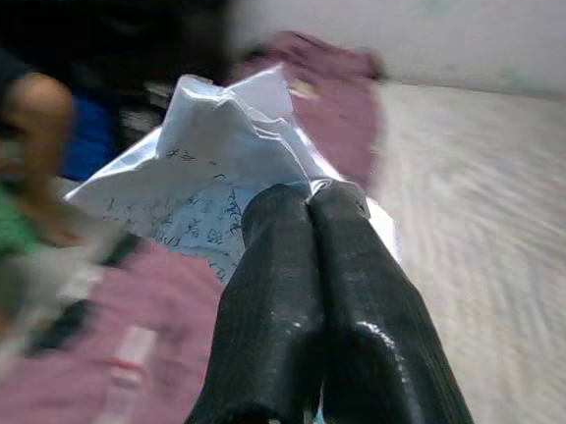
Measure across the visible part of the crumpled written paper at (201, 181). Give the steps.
Real span: about 5.6 cm
Endpoints: (141, 235), (291, 102)
Span in pixels = sqrt((291 - 141)^2 + (235 - 102)^2) = 200 px
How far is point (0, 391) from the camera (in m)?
0.393
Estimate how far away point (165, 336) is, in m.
0.411
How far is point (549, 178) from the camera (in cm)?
83.6
